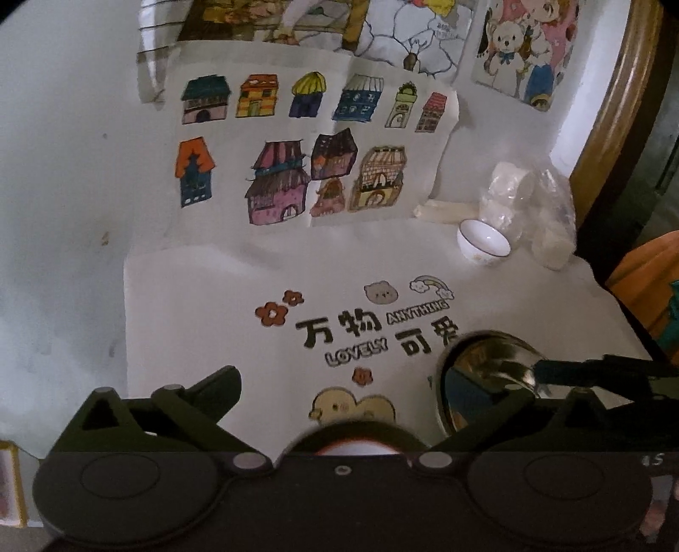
The spot at x=259, y=370 to the spot at x=123, y=321, how far? [mm] roughly 264 millimeters
The spot at x=419, y=192 to the spot at x=240, y=111, how far? [mm] roughly 290 millimeters
The spot at x=323, y=488 to the spot at x=445, y=156, how far? [mm] roughly 481 millimeters
What's the camera's distance to the spot at x=419, y=192? [mm] roughly 458 millimeters
